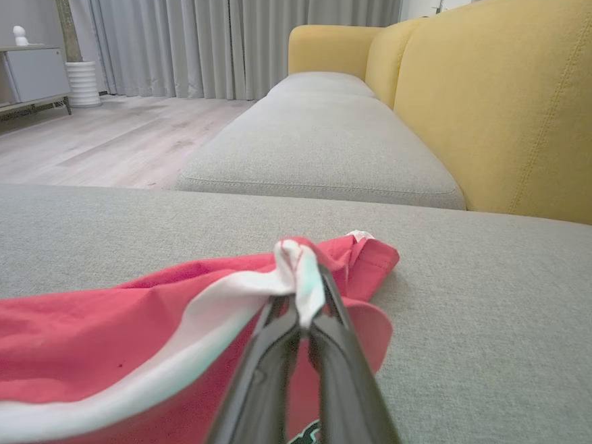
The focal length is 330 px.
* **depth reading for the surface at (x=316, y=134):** 30.2in.
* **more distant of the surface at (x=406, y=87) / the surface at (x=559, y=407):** The surface at (x=406, y=87).
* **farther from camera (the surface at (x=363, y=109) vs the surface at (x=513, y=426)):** The surface at (x=363, y=109).
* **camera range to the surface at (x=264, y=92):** 142.5in.
